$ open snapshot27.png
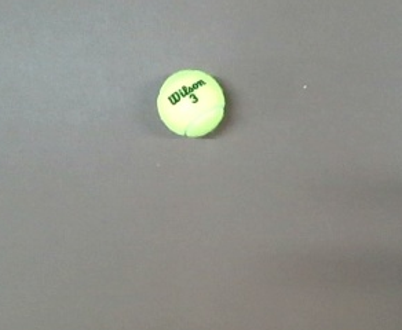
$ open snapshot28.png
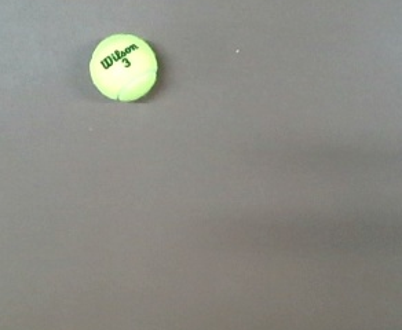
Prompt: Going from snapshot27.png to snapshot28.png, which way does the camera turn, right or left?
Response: right

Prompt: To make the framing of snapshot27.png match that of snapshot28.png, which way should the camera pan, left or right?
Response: right

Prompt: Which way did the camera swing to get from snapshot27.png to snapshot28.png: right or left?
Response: right

